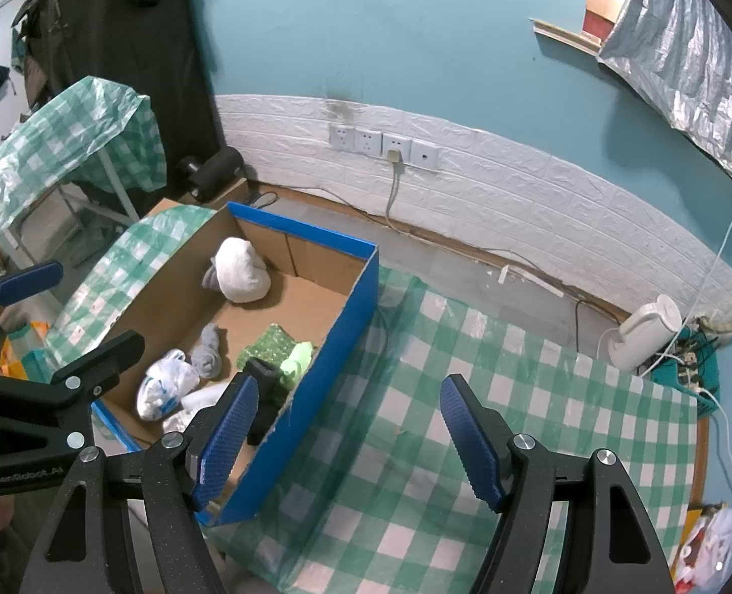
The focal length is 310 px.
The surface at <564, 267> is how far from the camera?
Around 32.9 inches.

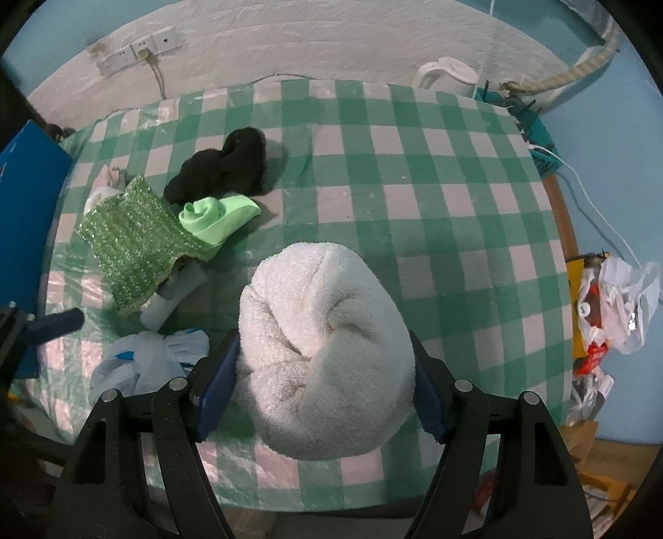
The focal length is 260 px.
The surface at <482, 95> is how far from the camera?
Around 22.8 inches.

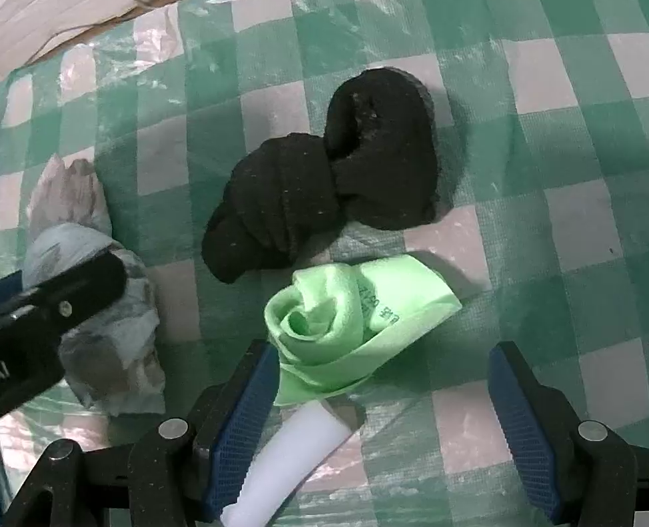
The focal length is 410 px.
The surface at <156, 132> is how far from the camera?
Around 7.4 inches.

